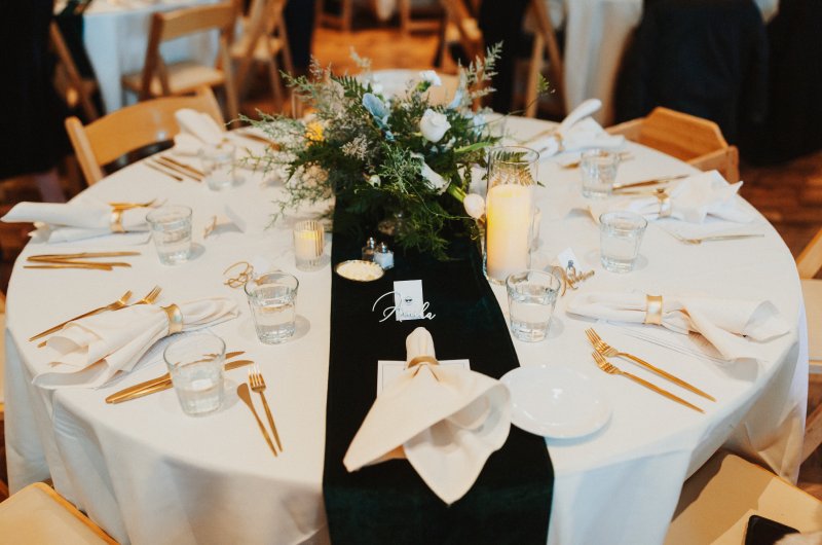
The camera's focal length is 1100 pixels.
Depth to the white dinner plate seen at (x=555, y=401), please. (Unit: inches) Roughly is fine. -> 59 inches
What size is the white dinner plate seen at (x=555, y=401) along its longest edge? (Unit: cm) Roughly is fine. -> 15 centimetres
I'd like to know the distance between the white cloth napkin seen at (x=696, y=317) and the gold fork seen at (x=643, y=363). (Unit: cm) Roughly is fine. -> 11 centimetres
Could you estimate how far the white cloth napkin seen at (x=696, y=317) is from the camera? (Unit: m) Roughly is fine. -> 1.63 metres
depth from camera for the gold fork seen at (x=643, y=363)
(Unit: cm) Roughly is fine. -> 159 centimetres
